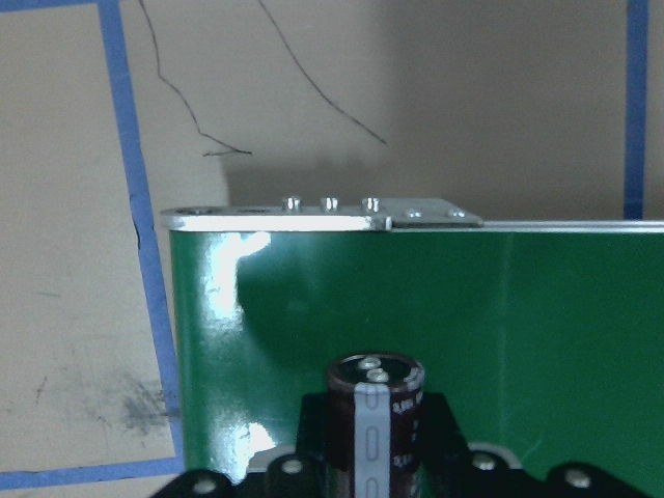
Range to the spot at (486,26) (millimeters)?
224 mm
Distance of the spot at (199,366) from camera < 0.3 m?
Yes
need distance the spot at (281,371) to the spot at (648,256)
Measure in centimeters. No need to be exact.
14 cm
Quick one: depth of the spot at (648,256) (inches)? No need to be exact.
7 in
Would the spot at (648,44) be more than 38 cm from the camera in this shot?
No
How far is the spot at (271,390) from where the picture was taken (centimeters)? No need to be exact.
18 cm
